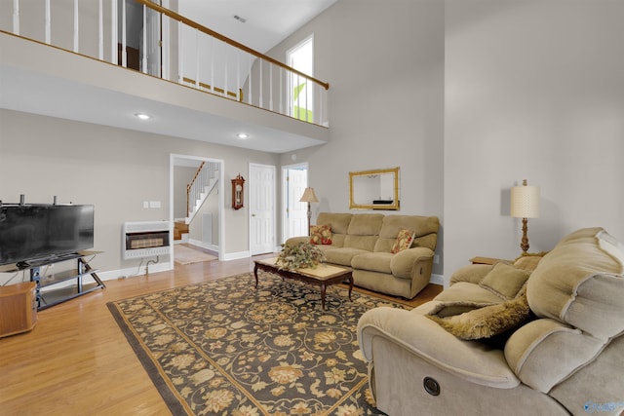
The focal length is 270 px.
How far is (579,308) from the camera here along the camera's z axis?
0.91m

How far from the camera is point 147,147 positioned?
4.73 m

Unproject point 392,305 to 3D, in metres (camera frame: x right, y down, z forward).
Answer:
(0.96, 1.16, 3.20)

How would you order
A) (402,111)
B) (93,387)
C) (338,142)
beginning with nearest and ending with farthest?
(93,387), (402,111), (338,142)

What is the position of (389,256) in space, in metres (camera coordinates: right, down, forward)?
(1.05, 0.66, 3.64)

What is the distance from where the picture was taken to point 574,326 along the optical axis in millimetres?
931

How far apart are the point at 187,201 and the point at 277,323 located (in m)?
8.06

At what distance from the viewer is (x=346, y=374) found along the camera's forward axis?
6.26 feet

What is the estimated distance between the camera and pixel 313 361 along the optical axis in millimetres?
2061

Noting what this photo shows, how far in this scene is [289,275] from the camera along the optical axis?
3.27 m

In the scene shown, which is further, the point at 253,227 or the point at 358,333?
the point at 253,227

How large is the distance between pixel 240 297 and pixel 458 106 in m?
3.65

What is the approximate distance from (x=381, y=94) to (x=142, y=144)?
14.0 feet

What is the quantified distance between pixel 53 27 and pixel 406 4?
524 cm

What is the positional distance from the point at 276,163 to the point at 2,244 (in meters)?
4.84

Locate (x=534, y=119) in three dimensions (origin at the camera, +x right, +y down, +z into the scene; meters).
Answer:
(2.34, -0.93, 2.82)

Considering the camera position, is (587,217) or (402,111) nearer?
(587,217)

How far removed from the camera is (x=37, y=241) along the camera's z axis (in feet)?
10.4

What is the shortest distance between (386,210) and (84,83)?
4.40 meters

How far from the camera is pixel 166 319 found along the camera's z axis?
9.25 feet

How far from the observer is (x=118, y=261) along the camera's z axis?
4.42m

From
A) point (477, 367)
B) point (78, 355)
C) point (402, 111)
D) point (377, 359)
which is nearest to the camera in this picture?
point (477, 367)

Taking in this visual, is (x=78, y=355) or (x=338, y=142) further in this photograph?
(x=338, y=142)
